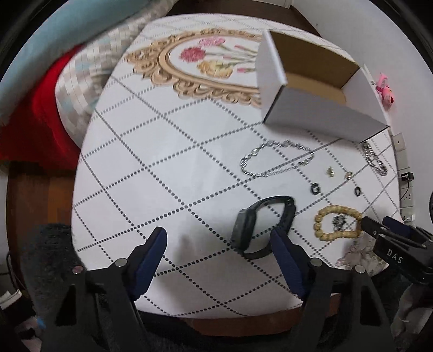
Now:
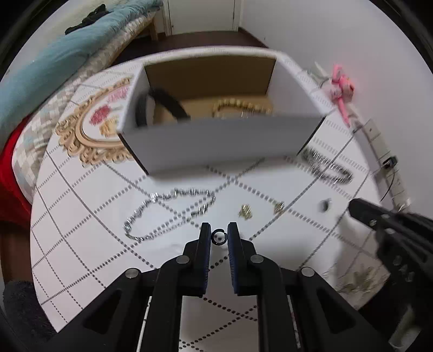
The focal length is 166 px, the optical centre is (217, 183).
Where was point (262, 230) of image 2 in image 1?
[337, 188]
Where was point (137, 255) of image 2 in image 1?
[249, 190]
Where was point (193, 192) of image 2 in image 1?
[299, 146]
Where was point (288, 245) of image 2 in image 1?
[349, 203]
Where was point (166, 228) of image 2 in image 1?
[278, 170]
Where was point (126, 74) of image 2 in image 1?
[212, 25]
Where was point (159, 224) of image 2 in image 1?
[273, 166]
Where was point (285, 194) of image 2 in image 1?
[351, 168]
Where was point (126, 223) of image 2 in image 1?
[243, 159]
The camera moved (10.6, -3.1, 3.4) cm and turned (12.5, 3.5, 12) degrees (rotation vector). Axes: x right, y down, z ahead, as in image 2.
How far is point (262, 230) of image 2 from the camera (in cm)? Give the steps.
Same point in image 1: (337, 188)
Lens distortion: too large to triangulate
Estimated depth ≈ 15.1 cm
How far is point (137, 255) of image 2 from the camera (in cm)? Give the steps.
Same point in image 1: (249, 190)
Lens distortion: too large to triangulate
Estimated depth ≈ 13.6 cm
